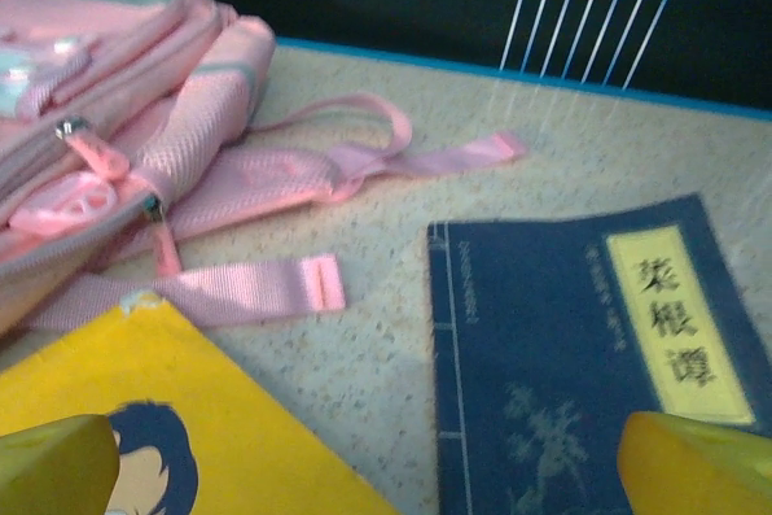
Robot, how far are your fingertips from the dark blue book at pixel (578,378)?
around 13.7 centimeters
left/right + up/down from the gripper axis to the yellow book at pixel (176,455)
6.1 centimeters left; 6.0 centimeters down
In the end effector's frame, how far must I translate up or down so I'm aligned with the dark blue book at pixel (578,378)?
6.1 centimeters down
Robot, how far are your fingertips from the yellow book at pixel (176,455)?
around 9.9 centimeters
